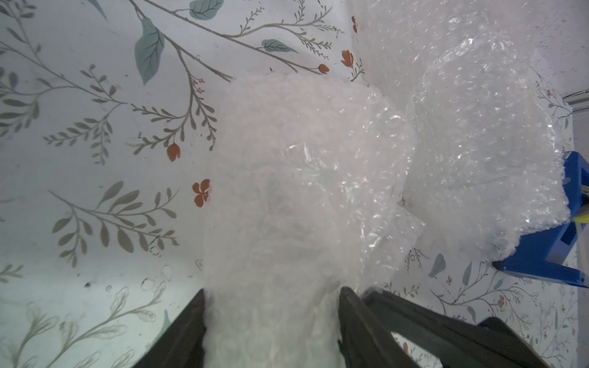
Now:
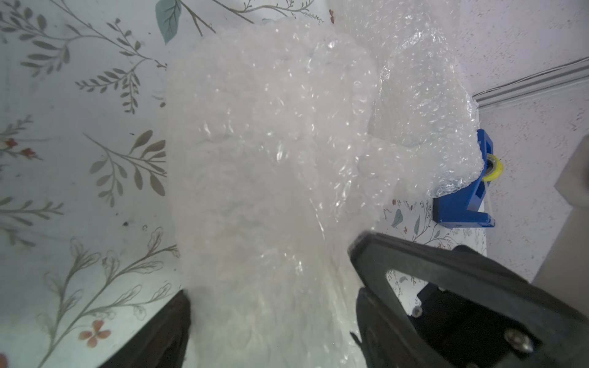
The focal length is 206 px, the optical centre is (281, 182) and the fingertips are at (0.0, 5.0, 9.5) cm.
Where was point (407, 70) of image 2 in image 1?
[451, 90]
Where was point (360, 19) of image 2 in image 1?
[386, 27]
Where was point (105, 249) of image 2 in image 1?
[64, 312]
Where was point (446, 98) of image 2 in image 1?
[511, 127]
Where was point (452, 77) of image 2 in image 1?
[522, 95]
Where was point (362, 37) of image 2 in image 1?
[388, 49]
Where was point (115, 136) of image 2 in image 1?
[82, 190]
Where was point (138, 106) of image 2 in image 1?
[109, 156]
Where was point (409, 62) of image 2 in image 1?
[454, 80]
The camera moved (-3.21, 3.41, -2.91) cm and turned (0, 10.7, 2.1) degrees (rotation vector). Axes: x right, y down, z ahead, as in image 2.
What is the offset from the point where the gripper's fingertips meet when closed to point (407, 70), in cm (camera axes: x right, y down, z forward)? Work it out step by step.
In image 1: (451, 90)
Lens distortion: small, but non-square pixels can throw off triangulation
Depth ≈ 19.2 cm
Right of the camera ≈ 11.9 cm
Down from the camera ≈ -9.8 cm
Offset = (right, down, depth) − fingertips = (11.9, -9.8, 19.2) − (0.0, 5.0, 9.5) = (11.9, -14.8, 9.7) cm
Between the fingers? no
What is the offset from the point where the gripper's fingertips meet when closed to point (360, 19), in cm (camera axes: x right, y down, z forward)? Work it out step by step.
In image 1: (386, 27)
Lens distortion: small
Corrected for the turn = (386, 27) rotated by (0, -10.7, -2.1) degrees = (336, 35)
Parallax in x = 336 − 360 = -24 px
Pixels from centre = 336 − 281 = 55 px
Depth = (focal length × move right − pixels from centre × move ahead) ÷ parallax = (206 × (-3.21) − 55 × (-2.91)) ÷ (-24) = (-661.26 − (-160.05)) ÷ (-24) = -501.21 ÷ (-24) = 20.9 cm
Right of the camera ≈ 8.1 cm
Down from the camera ≈ -15.6 cm
Offset = (right, down, depth) − fingertips = (8.1, -15.6, 20.9) − (0.0, 5.0, 9.5) = (8.1, -20.6, 11.4) cm
Between the fingers? no
